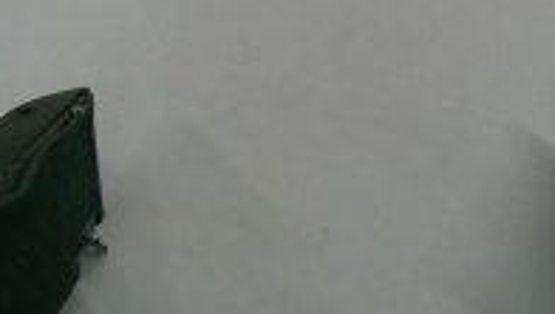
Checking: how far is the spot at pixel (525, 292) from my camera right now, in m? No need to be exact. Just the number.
0.10
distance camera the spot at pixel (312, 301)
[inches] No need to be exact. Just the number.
4
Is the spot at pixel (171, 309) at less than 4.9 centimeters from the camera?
no
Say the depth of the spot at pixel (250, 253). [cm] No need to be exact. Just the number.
10
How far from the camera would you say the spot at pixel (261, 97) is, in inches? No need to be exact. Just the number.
4
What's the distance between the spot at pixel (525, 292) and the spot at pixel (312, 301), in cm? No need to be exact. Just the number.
3
